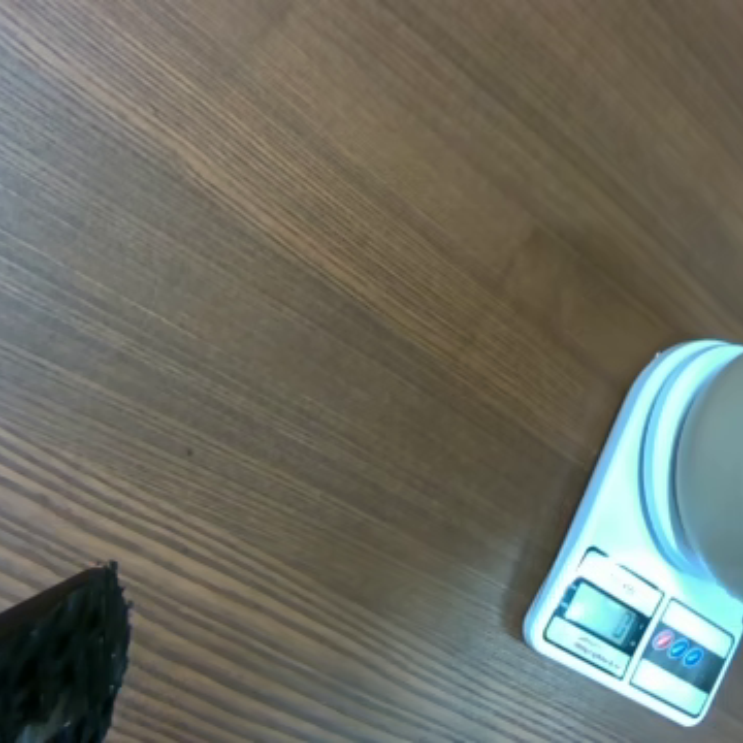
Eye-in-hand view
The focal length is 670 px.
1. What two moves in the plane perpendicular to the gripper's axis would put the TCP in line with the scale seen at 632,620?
right by 10.1 centimetres and down by 21.7 centimetres
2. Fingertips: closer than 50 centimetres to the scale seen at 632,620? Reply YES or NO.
YES
